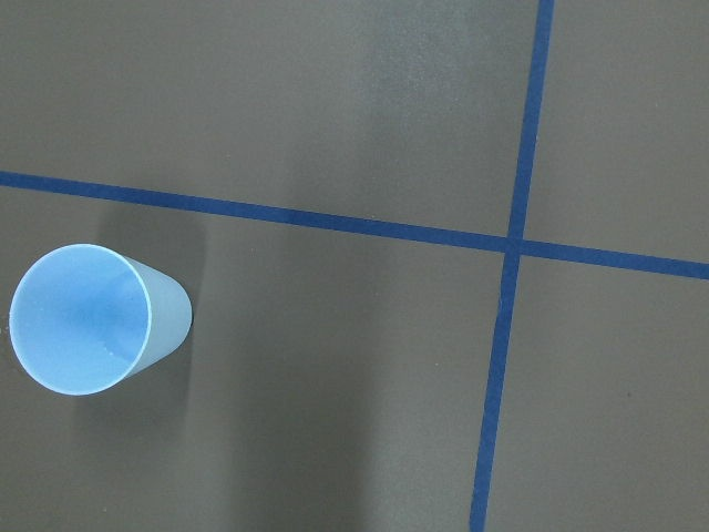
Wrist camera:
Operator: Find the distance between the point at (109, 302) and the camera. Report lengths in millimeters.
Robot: I'd estimate 336 millimeters.
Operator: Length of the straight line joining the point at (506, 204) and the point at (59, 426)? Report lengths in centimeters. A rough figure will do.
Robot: Straight line: 34 centimeters.
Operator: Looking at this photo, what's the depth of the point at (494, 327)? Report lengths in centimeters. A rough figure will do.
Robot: It's 33 centimeters away.
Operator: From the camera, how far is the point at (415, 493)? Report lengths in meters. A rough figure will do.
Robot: Approximately 0.33 meters.
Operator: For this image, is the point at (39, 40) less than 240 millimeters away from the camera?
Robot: no
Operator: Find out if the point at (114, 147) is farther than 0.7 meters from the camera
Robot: no
